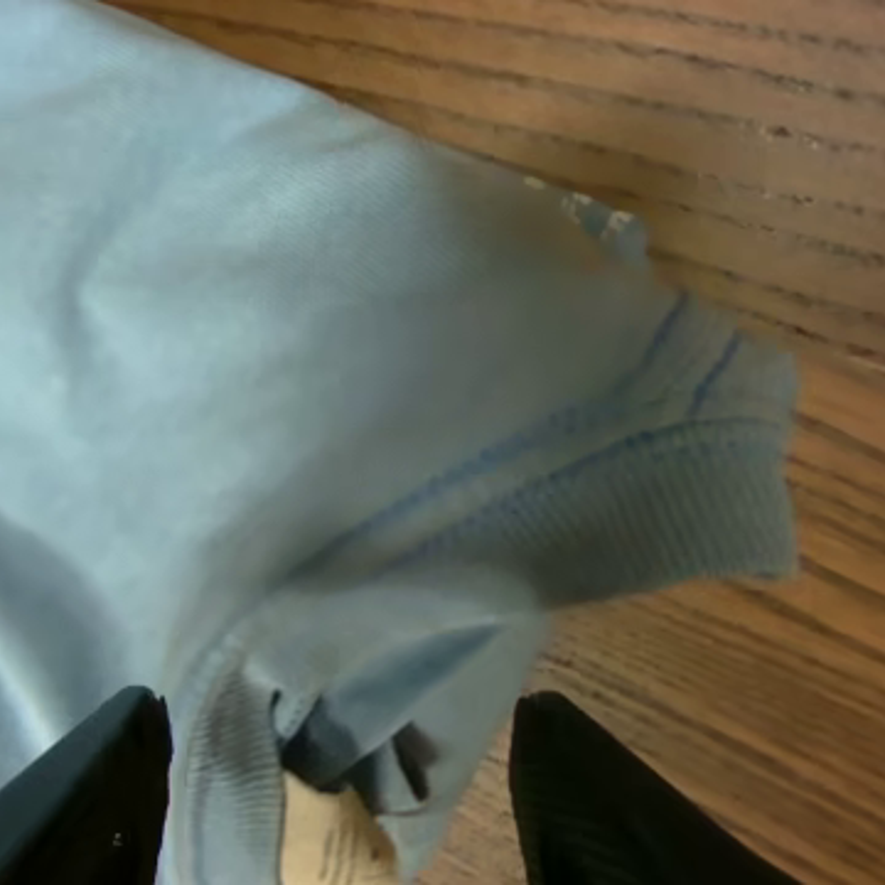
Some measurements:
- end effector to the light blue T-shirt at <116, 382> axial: 8.0cm
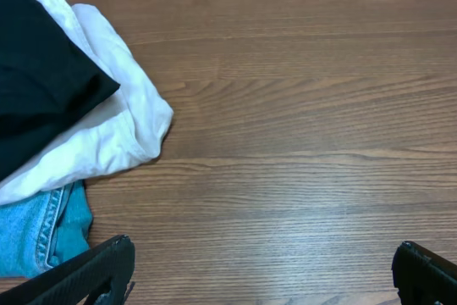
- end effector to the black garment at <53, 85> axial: 17.5cm
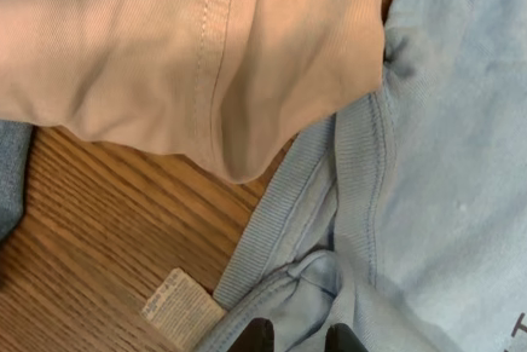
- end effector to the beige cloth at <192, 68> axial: 6.3cm
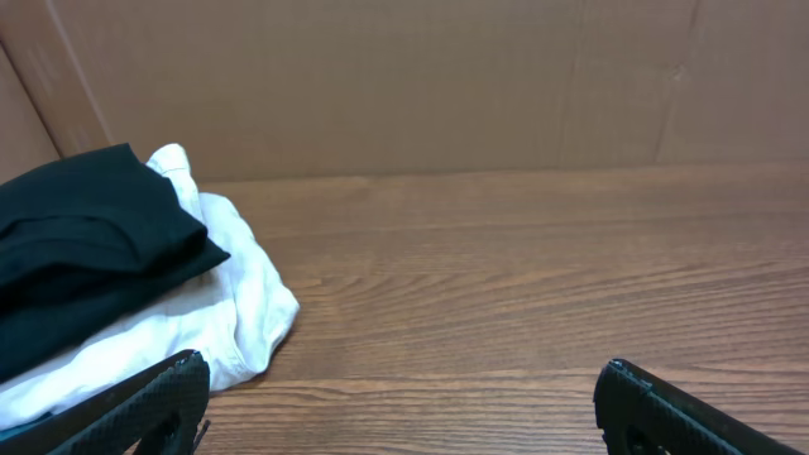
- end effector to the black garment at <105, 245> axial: 14.9cm
